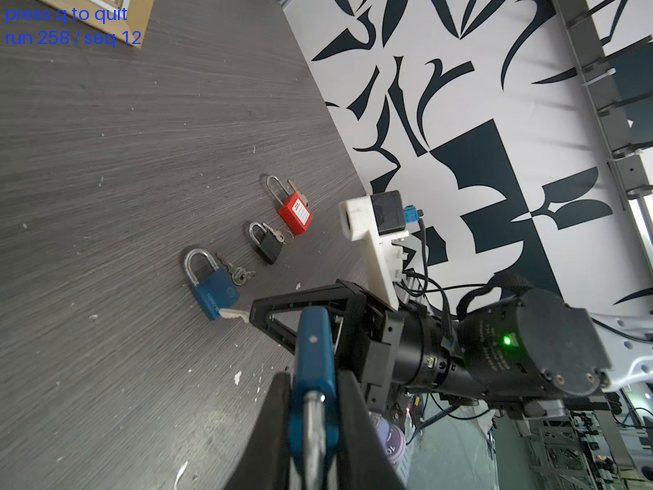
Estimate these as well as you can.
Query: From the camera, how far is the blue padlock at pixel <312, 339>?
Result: Somewhere near 89 mm.
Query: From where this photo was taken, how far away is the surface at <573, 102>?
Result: 531 mm, roughly.
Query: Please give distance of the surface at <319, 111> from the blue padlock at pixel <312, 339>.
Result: Roughly 599 mm.
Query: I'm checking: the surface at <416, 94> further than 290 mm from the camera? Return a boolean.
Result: True
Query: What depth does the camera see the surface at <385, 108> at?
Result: The surface at <385, 108> sits about 657 mm away.
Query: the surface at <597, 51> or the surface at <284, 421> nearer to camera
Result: Looks like the surface at <284, 421>.
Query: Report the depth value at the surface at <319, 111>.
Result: Approximately 603 mm.
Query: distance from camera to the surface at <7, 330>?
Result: It's about 152 mm away.
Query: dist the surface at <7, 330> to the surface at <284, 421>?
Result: ~192 mm
